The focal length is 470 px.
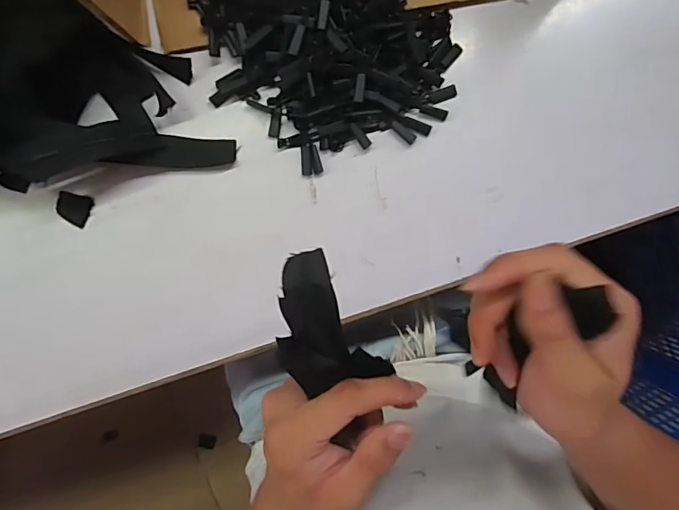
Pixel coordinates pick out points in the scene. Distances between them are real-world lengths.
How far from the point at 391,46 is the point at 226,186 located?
17.9 cm

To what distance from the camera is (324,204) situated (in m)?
0.393

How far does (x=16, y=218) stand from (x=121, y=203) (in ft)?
0.266

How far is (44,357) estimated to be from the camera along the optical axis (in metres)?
0.412

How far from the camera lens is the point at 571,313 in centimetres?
20.2

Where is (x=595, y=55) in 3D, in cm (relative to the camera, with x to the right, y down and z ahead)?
(22.7, -17.7, 38.5)

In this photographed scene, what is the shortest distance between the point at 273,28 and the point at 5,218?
10.31 inches

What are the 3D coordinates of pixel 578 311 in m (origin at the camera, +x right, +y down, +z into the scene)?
(0.108, 0.025, 0.201)

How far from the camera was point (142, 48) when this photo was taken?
368 mm

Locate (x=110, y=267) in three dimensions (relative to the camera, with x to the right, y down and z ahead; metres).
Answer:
(-0.188, 0.009, 0.406)

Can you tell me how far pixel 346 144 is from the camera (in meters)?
0.387

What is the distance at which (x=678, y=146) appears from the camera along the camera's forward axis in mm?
378

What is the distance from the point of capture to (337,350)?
0.242 metres

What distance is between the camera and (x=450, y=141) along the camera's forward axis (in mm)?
382

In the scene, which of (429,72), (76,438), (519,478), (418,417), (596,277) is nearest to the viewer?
(596,277)

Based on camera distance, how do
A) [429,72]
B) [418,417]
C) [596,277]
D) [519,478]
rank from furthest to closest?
[418,417] → [429,72] → [519,478] → [596,277]

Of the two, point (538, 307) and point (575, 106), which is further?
point (575, 106)

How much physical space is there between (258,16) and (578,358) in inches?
12.82

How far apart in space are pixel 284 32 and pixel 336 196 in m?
0.132

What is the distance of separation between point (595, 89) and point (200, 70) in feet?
1.118

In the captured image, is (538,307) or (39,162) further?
(39,162)

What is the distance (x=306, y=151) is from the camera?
384 mm
